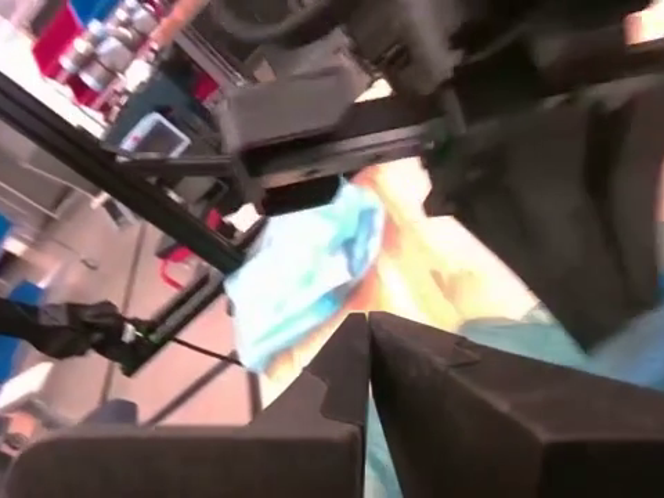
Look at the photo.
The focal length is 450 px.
Are the camera and the spot at <20, 382> separated by more than 20 inches? Answer in JSON.
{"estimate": true}
Which one is less deep in the scene, the spot at <372, 161> or the spot at <469, 271>? Answer in JSON.
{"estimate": "spot at <372, 161>"}
What's the z-distance of the spot at <394, 270> from the camera (inches)? Answer in JSON.
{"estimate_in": 18.5}
Any idea how far the spot at <372, 161> is from the spot at <641, 109> (inches)? Answer in JSON.
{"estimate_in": 2.7}
I need to know which is nearer the camera, the spot at <151, 244> or the spot at <159, 295>. Answer in JSON.
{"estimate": "spot at <159, 295>"}
distance from the spot at <20, 382> to the spot at <151, 244> (inches)? Answer in JSON.
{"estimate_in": 93.0}
The spot at <641, 109> — depth (inches)? Answer in JSON.
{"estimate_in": 4.5}
